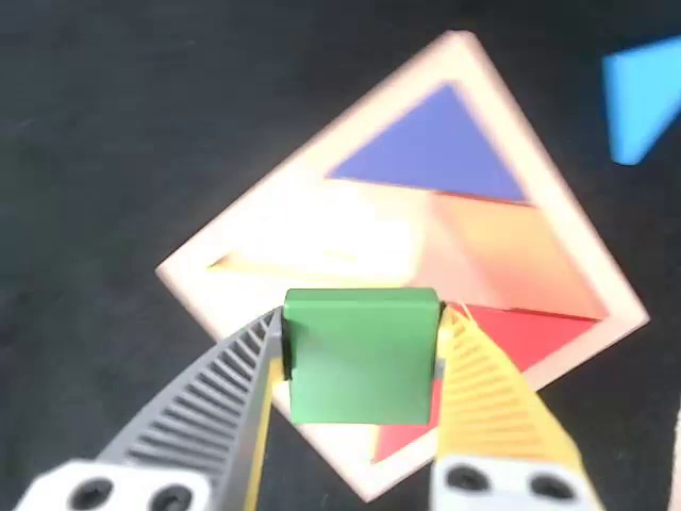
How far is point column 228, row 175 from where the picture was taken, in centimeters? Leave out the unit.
16.2
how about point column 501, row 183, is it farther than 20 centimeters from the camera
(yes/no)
No
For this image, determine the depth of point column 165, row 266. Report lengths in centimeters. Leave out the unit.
17.0
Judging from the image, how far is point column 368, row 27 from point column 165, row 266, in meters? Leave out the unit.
0.104
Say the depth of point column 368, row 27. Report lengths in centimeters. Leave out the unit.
15.0
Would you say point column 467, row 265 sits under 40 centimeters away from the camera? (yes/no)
Yes
